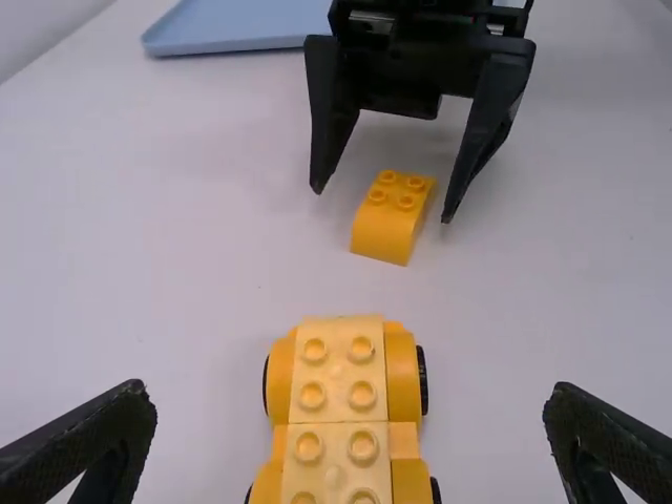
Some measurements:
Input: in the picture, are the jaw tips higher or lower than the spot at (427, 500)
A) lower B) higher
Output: B) higher
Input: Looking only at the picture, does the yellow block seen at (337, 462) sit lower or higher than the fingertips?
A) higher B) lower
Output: B) lower
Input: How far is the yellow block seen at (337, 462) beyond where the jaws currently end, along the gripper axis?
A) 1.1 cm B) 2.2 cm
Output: A) 1.1 cm
